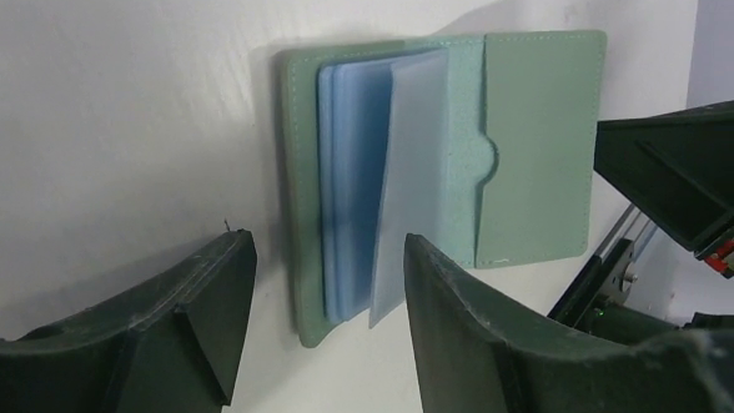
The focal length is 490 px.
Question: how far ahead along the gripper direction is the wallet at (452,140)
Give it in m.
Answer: About 0.055 meters

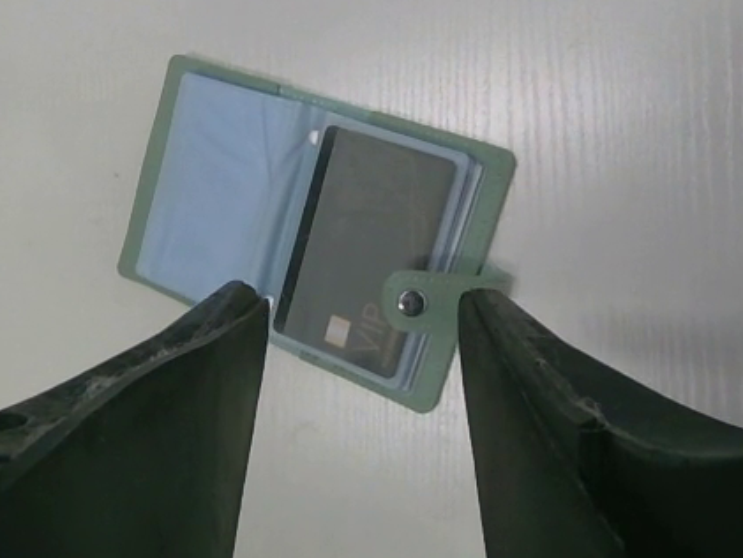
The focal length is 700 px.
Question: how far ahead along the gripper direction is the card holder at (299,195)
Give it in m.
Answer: About 0.101 meters

